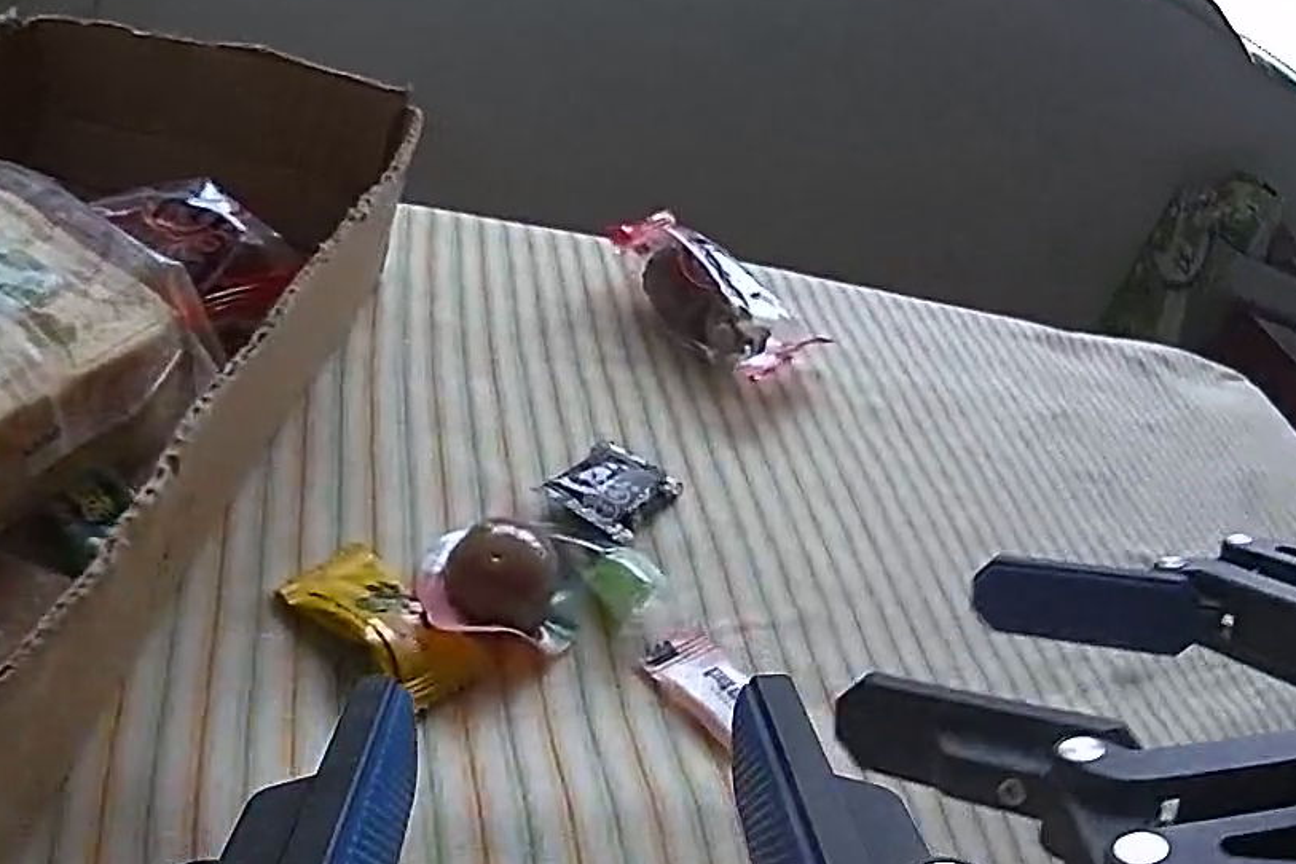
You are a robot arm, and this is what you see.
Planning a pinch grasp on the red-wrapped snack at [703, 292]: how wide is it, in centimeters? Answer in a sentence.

The red-wrapped snack at [703, 292] has a width of 3.4 centimeters.

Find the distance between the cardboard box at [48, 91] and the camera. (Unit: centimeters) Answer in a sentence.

The camera sees the cardboard box at [48, 91] at a depth of 30.4 centimeters.

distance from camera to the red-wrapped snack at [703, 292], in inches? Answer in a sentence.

The red-wrapped snack at [703, 292] is at a depth of 13.1 inches.

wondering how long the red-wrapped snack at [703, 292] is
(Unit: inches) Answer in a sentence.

The estimated length of the red-wrapped snack at [703, 292] is 3.1 inches.

